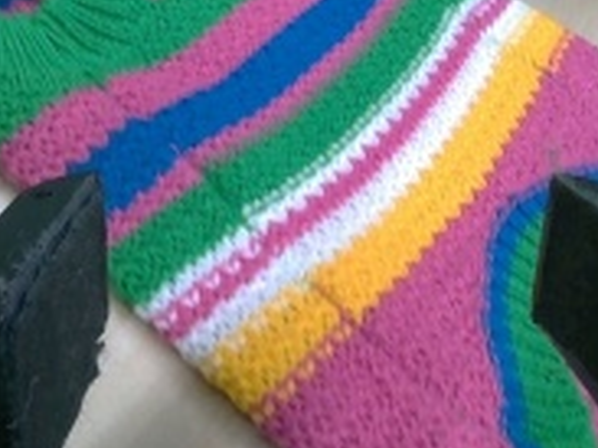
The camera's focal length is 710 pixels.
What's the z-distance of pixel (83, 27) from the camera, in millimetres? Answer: 169 mm.
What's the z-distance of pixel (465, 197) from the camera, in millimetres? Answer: 184 mm.
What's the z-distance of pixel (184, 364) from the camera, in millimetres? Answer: 148 mm.
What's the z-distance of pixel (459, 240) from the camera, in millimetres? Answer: 176 mm.
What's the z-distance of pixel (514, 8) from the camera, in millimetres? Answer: 228 mm.
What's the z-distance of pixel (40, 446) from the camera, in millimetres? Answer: 76 mm.
